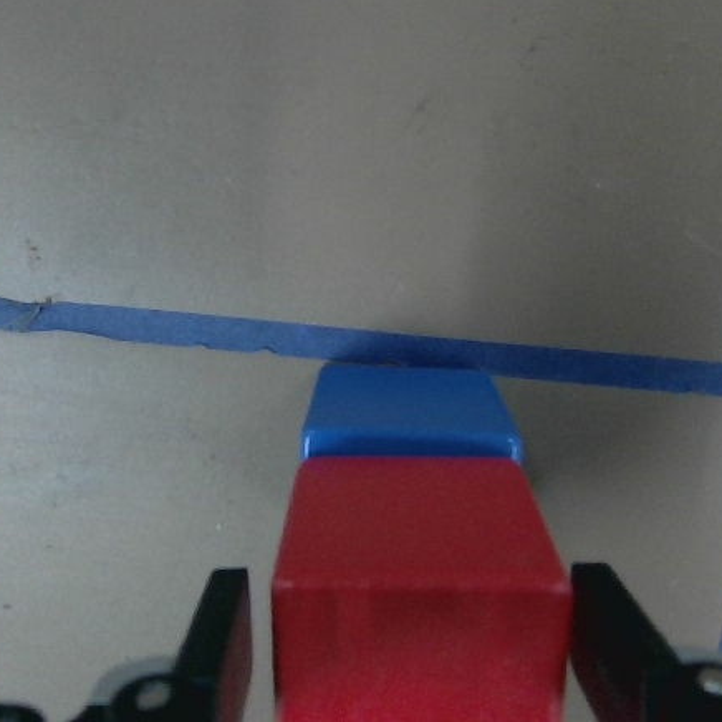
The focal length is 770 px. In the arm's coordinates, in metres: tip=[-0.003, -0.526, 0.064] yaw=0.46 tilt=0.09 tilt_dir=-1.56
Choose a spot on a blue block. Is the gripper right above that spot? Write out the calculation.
Blue block: pixel (371, 411)
Spot straight below the gripper: (409, 607)
Gap right in the picture ≈ -0.009 m
Gap up in the picture ≈ 0.034 m
Picture right, in the arm's axes = (cos(yaw), sin(yaw)) = (cos(0.46), sin(0.46)) = (0.896, 0.444)
Picture up, in the arm's axes = (-sin(yaw), cos(yaw)) = (-0.444, 0.896)
Move = gap right · picture right + gap up · picture up = -0.009 · (0.896, 0.444) + 0.034 · (-0.444, 0.896) = (-0.023, 0.026) m
Target = tip + move = (-0.003, -0.526) + (-0.023, 0.026) = (-0.026, -0.500) m
Distance to move = √((-0.023)² + 0.026²) = 0.035 m
Lined up (within 0.02 m)? 0.035 ≥ 0.02, so no
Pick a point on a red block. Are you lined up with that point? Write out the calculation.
Red block: pixel (423, 593)
Spot straight below the gripper: (409, 607)
Gap right in the picture ≈ 0.001 m
Gap up in the picture ≈ 0.021 m
Picture right, in the arm's axes = (cos(yaw), sin(yaw)) = (cos(0.46), sin(0.46)) = (0.896, 0.444)
Picture up, in the arm's axes = (-sin(yaw), cos(yaw)) = (-0.444, 0.896)
Move = gap right · picture right + gap up · picture up = 0.001 · (0.896, 0.444) + 0.021 · (-0.444, 0.896) = (-0.008, 0.019) m
Target = tip + move = (-0.003, -0.526) + (-0.008, 0.019) = (-0.011, -0.507) m
Distance to move = √((-0.008)² + 0.019²) = 0.021 m
Lined up (within 0.02 m)? 0.021 ≥ 0.02, so no
